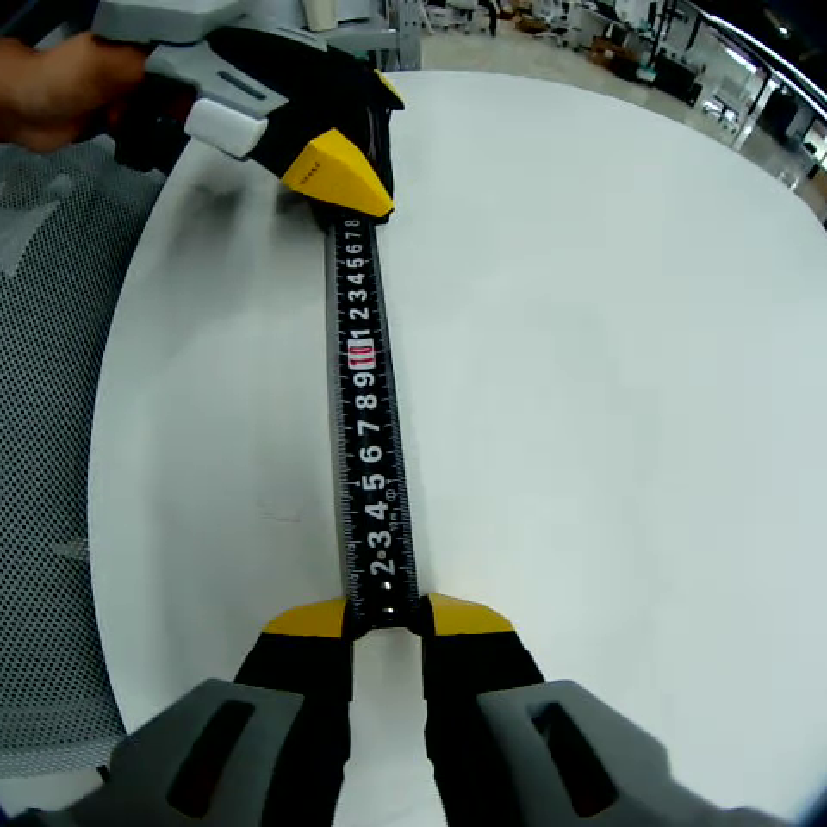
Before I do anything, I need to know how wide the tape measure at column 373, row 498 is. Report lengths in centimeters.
My estimate is 2.3 cm.
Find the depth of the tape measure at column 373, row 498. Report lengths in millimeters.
I'd say 121 mm.
